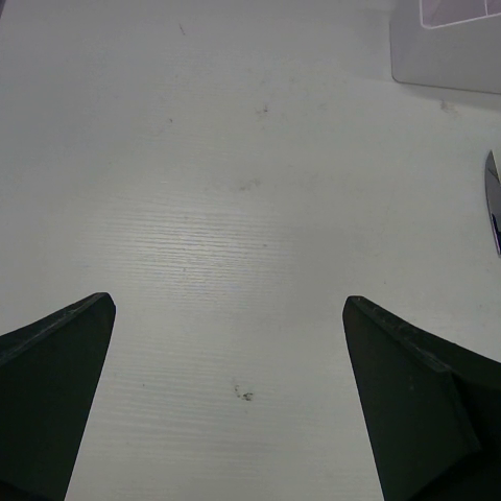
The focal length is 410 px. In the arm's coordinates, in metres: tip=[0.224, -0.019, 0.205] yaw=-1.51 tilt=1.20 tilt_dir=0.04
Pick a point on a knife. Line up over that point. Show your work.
Knife: at (498, 209)
Where the gripper would land: (221, 351)
Error right in the image ≈ 0.261 m
Error up in the image ≈ 0.135 m
Image right, in the arm's axes = (cos(yaw), sin(yaw)) = (cos(-1.51), sin(-1.51)) = (0.061, -0.998)
Image up, in the arm's axes = (-sin(yaw), cos(yaw)) = (0.998, 0.061)
Move = error right * image right + error up * image up = 0.261 * (0.061, -0.998) + 0.135 * (0.998, 0.061) = (0.151, -0.252) m
Target = tip + move = (0.224, -0.019) + (0.151, -0.252) = (0.375, -0.271) m
Distance to move = sqrt(0.151^2 + (-0.252)^2) = 0.294 m
Lined up already (within 0.02 m)? 0.294 >= 0.02, so no
